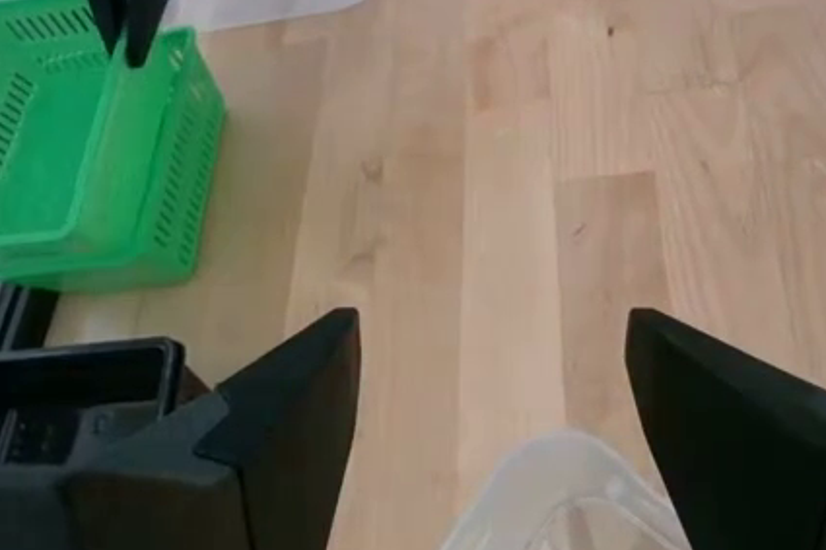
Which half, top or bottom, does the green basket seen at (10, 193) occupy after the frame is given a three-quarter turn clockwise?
bottom

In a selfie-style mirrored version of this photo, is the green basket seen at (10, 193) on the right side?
yes

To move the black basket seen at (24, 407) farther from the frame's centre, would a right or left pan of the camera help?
right

